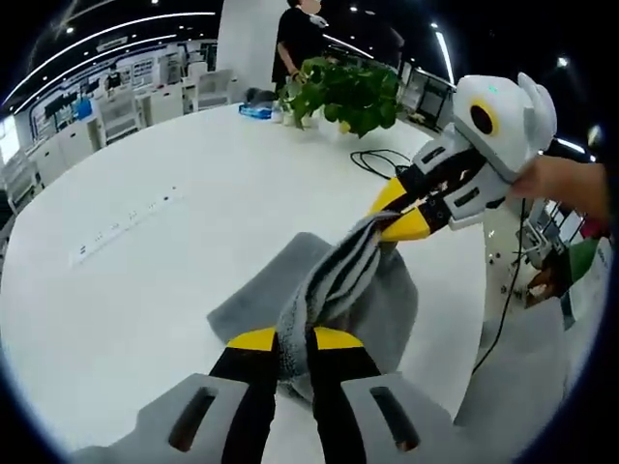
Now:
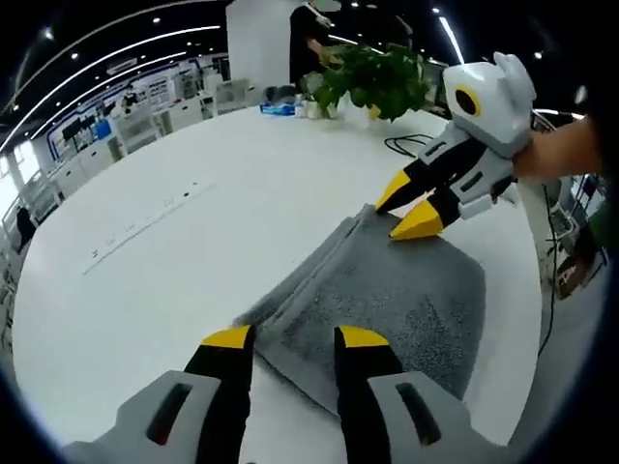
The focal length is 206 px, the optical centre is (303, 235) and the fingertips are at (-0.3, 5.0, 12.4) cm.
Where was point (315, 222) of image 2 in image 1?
[278, 234]
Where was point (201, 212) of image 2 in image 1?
[180, 216]
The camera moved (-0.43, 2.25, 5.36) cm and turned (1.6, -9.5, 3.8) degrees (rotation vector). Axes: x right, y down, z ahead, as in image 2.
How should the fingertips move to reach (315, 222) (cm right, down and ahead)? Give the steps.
Match in image 1: (278, 234)
Lens distortion: small
Corrected for the turn = (278, 234) rotated by (-1.6, 9.5, -3.8) degrees = (312, 240)
Shift in y = 240 - 222 = 18 px
Pixels from centre = 240 - 235 = 5 px
Depth = (focal length × move down - pixels from centre × move ahead) / shift = (206 × 2.25 - 5 × 5.36) / 18 = (463.5 - 26.8) / 18 = 436.7 / 18 = 24.3 cm
Right of the camera = (x - centre x) × depth / focal length = (315 - 303) × 24.3 / 206 = 1.4 cm
Down from the camera = (y - centre y) × depth / focal length = (222 - 235) × 24.3 / 206 = -1.5 cm
Offset = (right, down, depth) - fingertips = (1.4, -1.5, 24.3) - (-0.3, 5.0, 12.4) = (1.7, -6.5, 11.9) cm
Would closing now pinch that exact spot? no
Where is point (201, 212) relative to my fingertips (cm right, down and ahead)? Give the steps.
Match in image 1: (180, 216)
Lens distortion: too large to triangulate
Estimated depth ≈ 27.0 cm
Right of the camera ≈ -14.8 cm
Down from the camera ≈ -3.4 cm
Offset = (right, down, depth) - fingertips = (-14.8, -3.4, 27.0) - (-0.3, 5.0, 12.4) = (-14.5, -8.4, 14.6) cm
Would closing now pinch that exact spot? no
